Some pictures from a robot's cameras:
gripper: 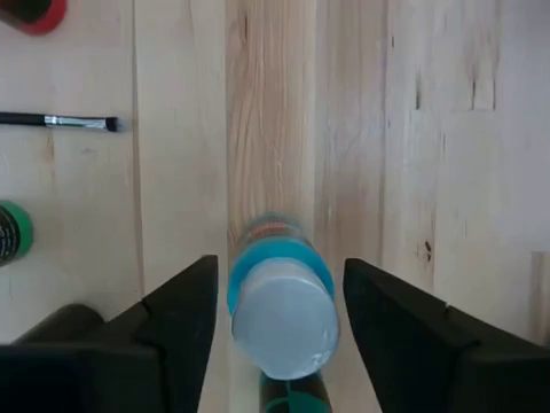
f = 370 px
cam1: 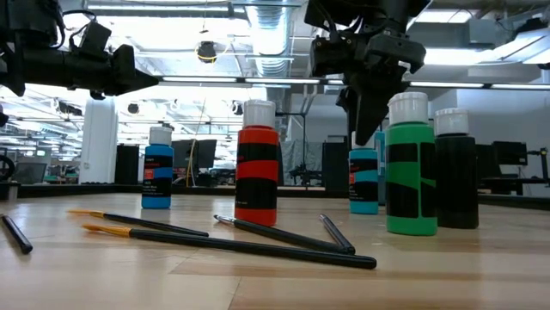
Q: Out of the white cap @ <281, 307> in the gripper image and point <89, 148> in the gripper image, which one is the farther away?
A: point <89, 148> in the gripper image
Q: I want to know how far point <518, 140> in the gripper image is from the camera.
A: around 19.0 centimeters
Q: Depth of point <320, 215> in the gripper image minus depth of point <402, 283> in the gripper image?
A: around 10.0 centimeters
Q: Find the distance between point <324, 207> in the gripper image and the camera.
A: around 18.9 centimeters
